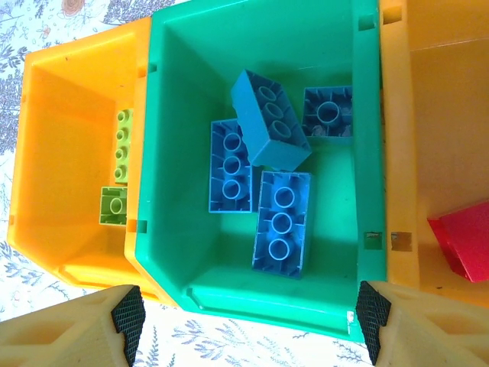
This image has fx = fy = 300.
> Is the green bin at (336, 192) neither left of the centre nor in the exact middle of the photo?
yes
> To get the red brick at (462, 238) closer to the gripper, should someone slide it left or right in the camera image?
left
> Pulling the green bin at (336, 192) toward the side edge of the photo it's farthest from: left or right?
left
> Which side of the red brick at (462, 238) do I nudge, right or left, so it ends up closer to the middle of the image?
right
